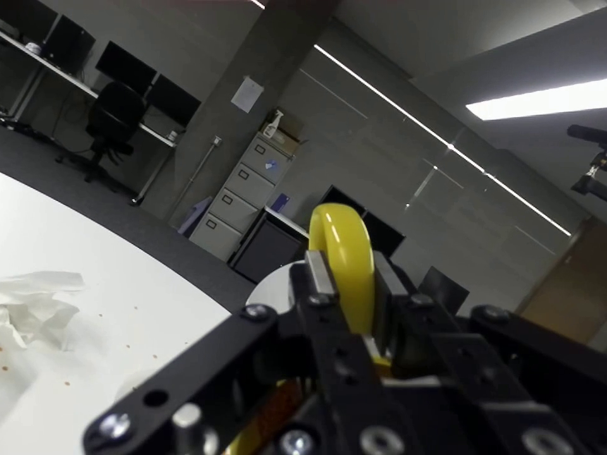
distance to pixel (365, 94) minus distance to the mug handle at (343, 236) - 463 cm
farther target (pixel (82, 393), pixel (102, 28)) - pixel (102, 28)
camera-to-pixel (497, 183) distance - 518 cm
